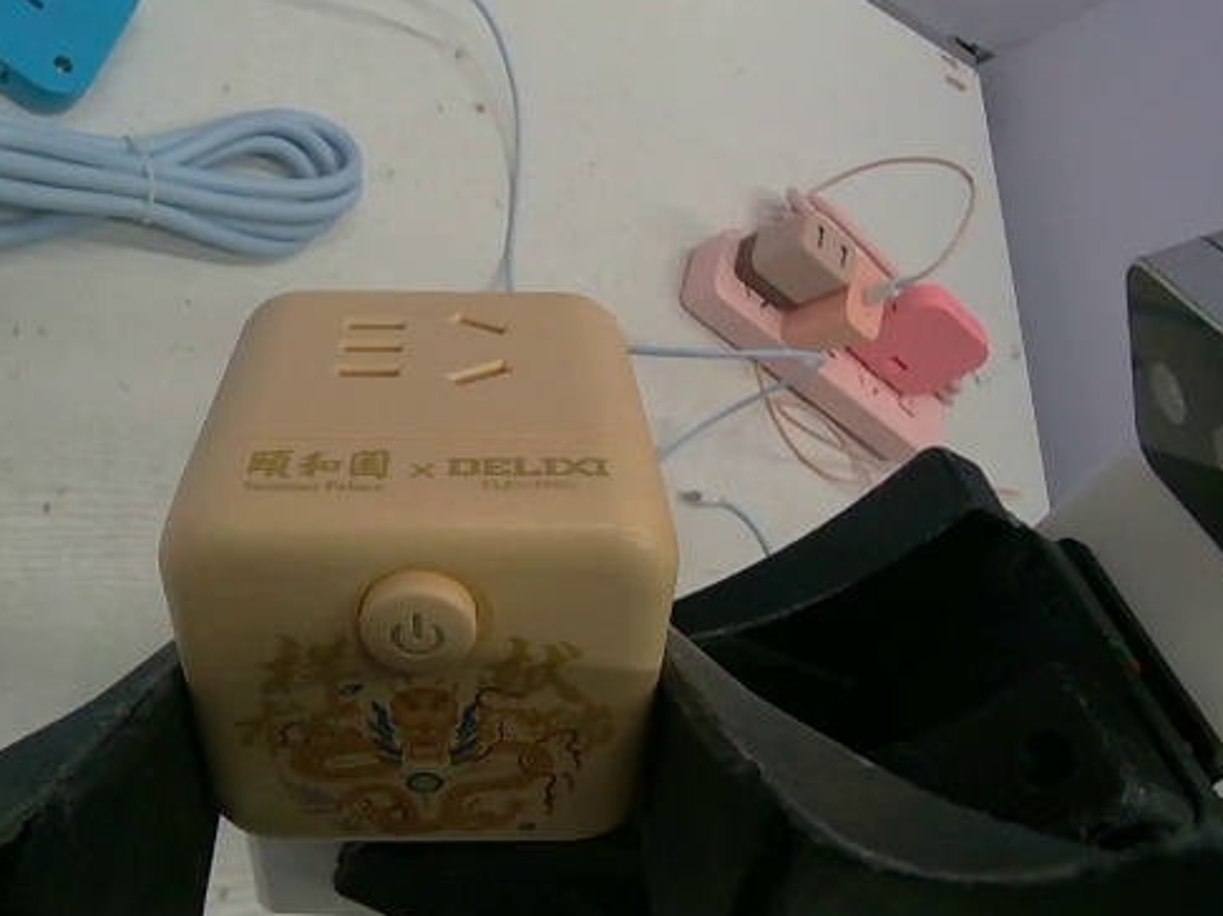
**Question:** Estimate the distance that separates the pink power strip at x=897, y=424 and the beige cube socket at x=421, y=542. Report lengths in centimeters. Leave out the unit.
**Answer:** 53.3

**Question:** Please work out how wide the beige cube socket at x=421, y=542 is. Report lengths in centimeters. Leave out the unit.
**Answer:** 5.4

